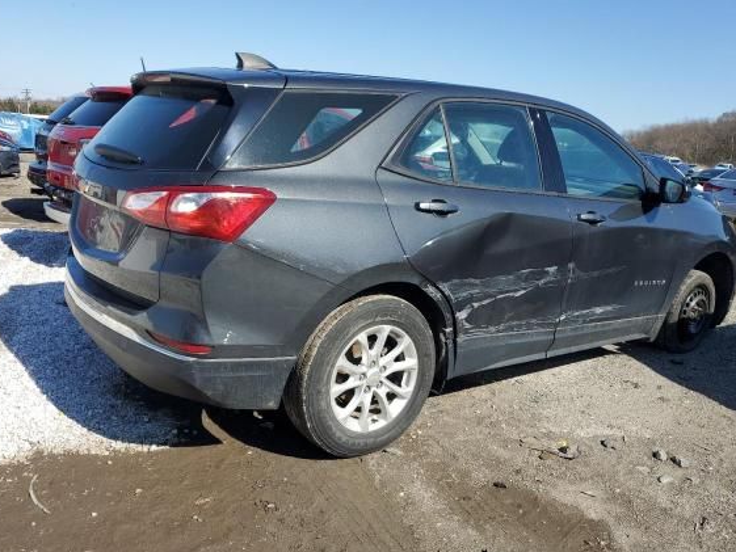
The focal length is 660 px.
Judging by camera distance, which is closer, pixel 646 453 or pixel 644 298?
pixel 646 453

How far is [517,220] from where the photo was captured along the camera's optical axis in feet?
12.1

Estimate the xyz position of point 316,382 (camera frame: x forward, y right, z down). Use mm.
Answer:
(3048, -235, 489)

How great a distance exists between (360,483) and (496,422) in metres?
1.11

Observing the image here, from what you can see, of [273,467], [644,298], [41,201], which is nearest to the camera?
[273,467]

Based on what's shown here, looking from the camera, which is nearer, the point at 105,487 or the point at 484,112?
the point at 105,487

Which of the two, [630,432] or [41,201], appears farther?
[41,201]

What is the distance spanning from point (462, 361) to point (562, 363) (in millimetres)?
1613

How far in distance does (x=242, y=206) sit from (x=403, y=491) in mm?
1518

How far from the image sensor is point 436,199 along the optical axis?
3.34 meters

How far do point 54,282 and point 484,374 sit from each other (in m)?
3.60

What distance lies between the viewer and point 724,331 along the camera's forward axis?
6.17 m

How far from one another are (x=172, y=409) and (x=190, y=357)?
3.57 ft

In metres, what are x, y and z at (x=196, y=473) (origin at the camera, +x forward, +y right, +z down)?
(3.13, -0.81, 0.93)

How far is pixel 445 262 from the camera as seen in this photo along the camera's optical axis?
3.37 meters

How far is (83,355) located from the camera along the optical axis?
4.21m

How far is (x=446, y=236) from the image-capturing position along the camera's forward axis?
11.0ft

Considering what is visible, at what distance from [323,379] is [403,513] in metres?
0.69

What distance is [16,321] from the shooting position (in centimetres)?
464

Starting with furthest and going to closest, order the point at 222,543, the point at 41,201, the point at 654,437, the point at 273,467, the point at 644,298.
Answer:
the point at 41,201 > the point at 644,298 > the point at 654,437 > the point at 273,467 > the point at 222,543

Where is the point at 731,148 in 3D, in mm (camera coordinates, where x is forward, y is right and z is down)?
(77087, 42895, -15025)

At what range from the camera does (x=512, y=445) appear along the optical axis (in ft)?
12.0

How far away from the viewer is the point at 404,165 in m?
3.29
